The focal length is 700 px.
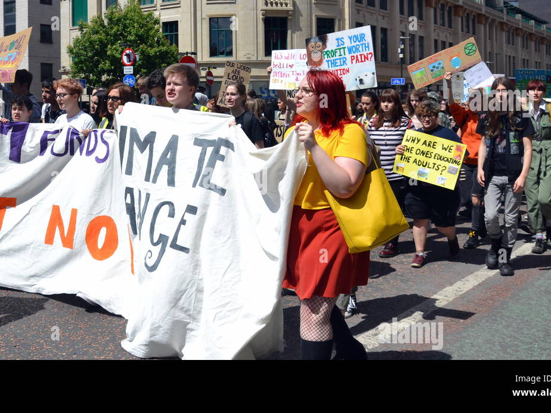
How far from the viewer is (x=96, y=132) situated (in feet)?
18.4

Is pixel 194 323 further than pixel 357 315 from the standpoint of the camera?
No

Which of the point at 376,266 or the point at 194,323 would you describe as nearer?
the point at 194,323

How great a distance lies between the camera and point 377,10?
2090 inches

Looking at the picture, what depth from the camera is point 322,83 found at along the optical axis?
11.3ft

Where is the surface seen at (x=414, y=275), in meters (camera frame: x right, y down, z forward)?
(1.33, 0.66, 6.85)

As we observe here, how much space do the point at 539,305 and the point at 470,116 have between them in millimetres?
3668

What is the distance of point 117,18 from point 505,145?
135 feet

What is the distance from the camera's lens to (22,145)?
240 inches

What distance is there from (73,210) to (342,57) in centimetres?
444

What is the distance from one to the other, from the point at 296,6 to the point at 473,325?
1720 inches

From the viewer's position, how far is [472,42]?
9.04 metres

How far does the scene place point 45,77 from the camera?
176ft

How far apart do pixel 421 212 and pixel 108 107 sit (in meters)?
3.47

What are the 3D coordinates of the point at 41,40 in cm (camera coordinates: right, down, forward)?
(-1862, -1325, 5511)

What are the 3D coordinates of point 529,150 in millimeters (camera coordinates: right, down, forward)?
(2378, -526, 6765)

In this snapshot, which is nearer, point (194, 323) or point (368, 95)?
point (194, 323)

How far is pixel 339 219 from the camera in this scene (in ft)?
11.0

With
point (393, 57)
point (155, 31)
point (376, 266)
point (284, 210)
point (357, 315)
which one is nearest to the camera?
point (284, 210)

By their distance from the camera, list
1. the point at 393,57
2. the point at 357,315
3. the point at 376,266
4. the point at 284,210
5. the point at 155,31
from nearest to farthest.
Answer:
the point at 284,210 → the point at 357,315 → the point at 376,266 → the point at 155,31 → the point at 393,57

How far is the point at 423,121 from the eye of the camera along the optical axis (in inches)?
298

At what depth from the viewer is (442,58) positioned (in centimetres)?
938

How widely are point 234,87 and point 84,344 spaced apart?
3238 millimetres
